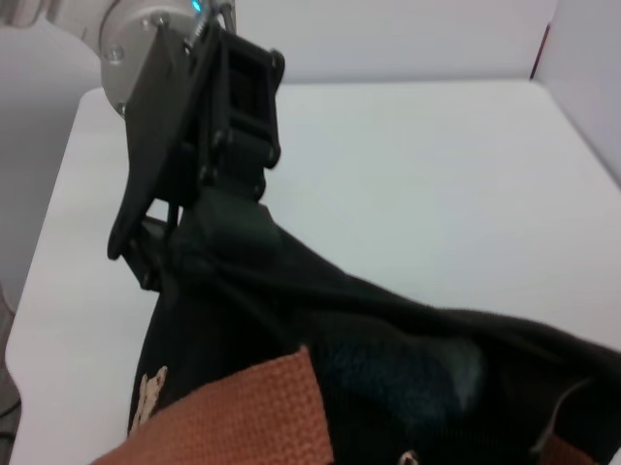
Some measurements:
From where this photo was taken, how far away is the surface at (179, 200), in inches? Approximately 6.8 inches.
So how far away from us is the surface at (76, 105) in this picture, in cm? It's 72.9 centimeters away.
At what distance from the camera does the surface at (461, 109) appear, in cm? It's roughly 72.5 centimeters from the lens.
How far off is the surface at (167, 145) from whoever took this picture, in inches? Around 6.5 inches.
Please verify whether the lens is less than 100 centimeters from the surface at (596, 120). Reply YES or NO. YES
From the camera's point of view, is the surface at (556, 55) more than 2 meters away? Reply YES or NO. NO
